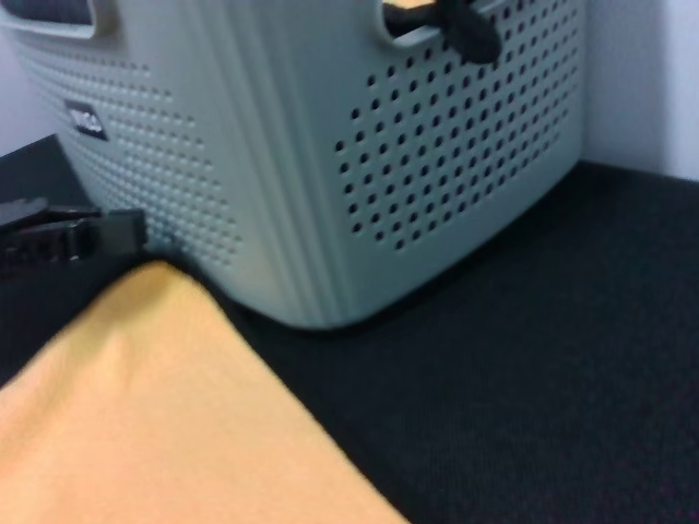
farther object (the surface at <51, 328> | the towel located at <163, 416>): The surface at <51, 328>.
